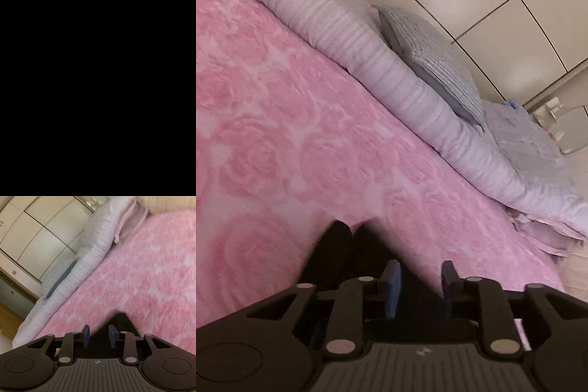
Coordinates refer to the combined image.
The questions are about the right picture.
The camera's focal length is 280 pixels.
### Estimate the camera's range to the black garment seen at (346, 256).
30.8 centimetres, roughly.

### Say which is nearer to the lens: the lilac striped duvet roll seen at (391, 83) or the spot at pixel (269, 177).
The spot at pixel (269, 177), I think.

### Can you tell how far the spot at pixel (564, 179) is from the camera?
That's 96.1 centimetres.

### Work out how much farther the spot at pixel (494, 63) lies from the camera than the grey pillow seen at (433, 57) does.
Approximately 127.6 centimetres.

### How far does the pink rose-patterned bedspread seen at (241, 128) lie from the point of view of this shot?
It's roughly 30.3 centimetres from the lens.

